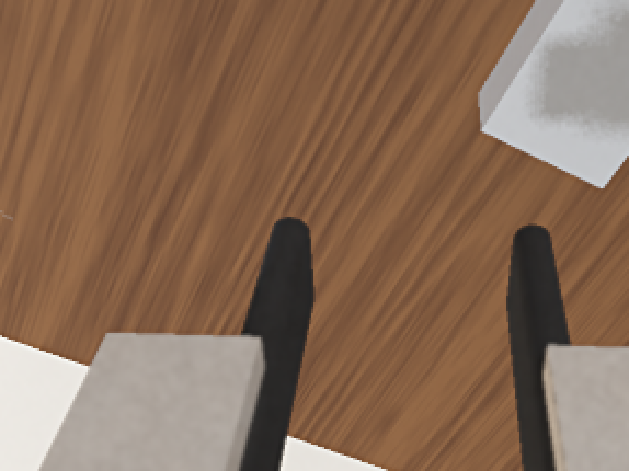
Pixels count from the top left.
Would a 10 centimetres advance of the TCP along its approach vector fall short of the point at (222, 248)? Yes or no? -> No.
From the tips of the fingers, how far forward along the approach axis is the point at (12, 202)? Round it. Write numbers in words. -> Seven centimetres.
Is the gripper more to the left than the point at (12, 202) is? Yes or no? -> No.
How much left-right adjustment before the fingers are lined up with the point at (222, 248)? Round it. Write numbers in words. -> Left five centimetres.
